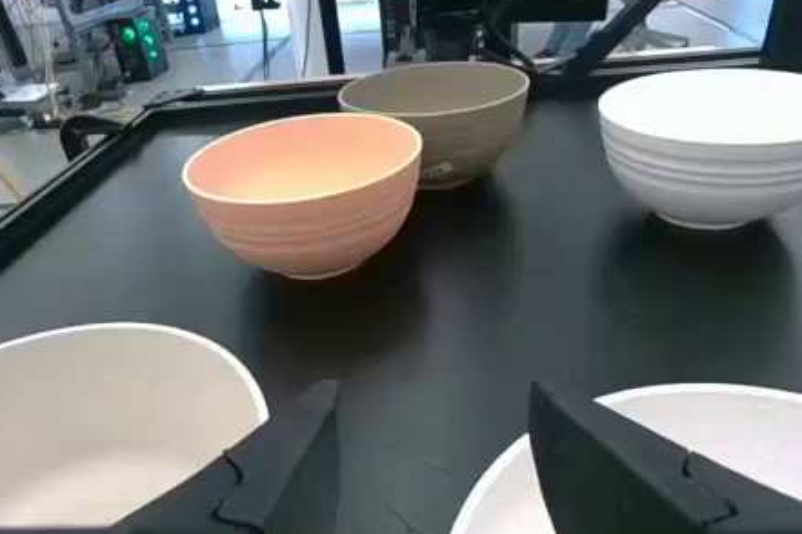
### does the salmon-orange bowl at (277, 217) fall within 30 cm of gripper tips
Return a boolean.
True

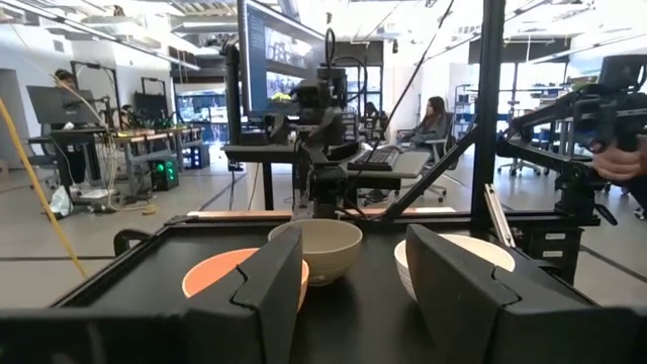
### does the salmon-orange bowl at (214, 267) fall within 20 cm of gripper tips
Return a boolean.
False

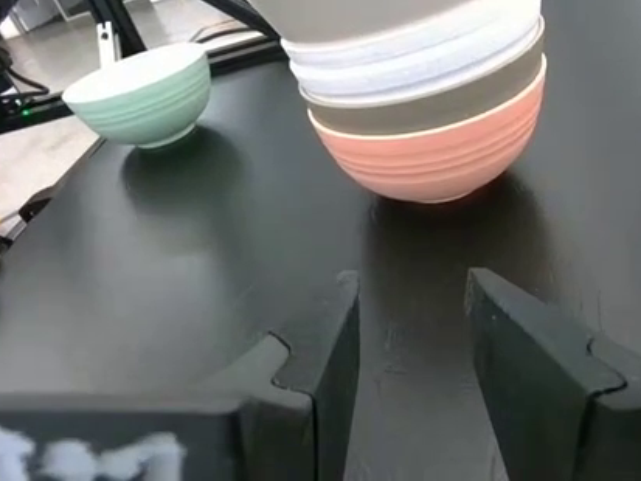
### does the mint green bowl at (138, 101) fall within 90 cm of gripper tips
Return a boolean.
True

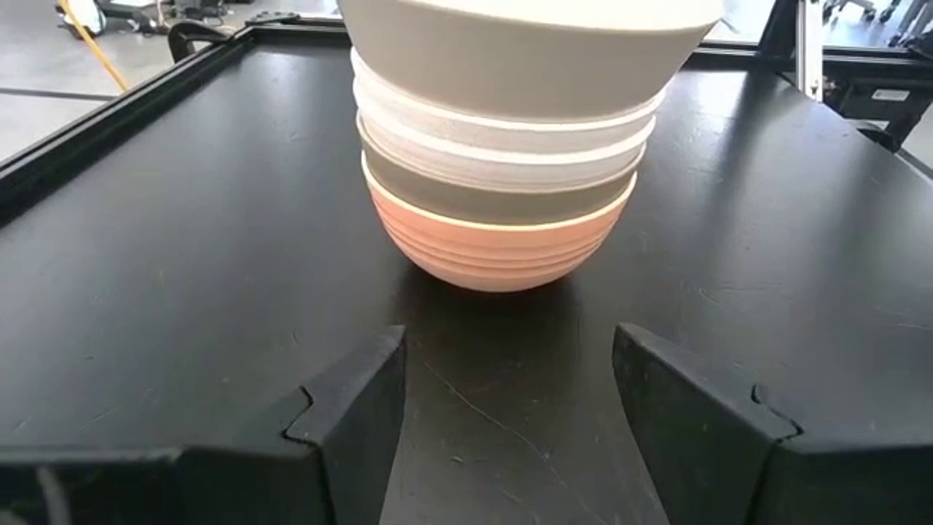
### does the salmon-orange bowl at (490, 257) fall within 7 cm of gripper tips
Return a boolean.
False

